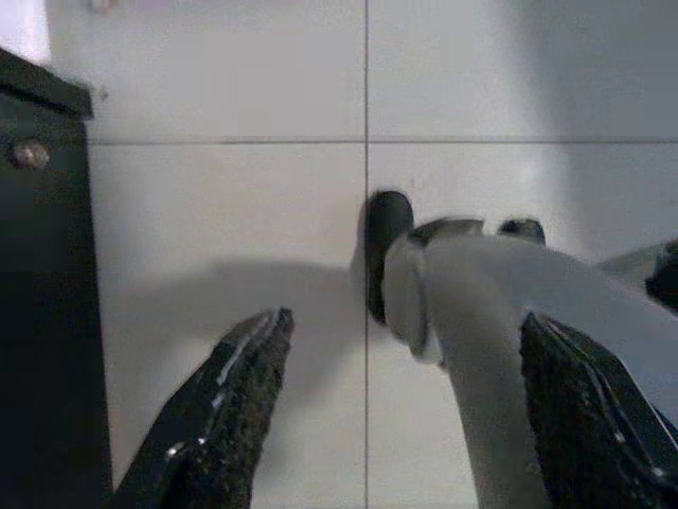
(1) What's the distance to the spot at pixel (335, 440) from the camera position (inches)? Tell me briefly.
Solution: Along the camera's viewing axis, the spot at pixel (335, 440) is 25.3 inches out.
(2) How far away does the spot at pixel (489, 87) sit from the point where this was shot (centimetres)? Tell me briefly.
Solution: Relative to the camera, the spot at pixel (489, 87) sits at a depth of 60.4 centimetres.
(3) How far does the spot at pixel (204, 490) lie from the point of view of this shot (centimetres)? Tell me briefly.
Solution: From the lens, the spot at pixel (204, 490) is about 7.1 centimetres away.
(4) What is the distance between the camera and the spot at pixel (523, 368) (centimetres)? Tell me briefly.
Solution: Looking through the camera, the spot at pixel (523, 368) is about 10.7 centimetres away.
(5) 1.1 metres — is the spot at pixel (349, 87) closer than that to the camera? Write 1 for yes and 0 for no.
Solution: 1
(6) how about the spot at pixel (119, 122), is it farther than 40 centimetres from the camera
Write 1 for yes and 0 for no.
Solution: 1
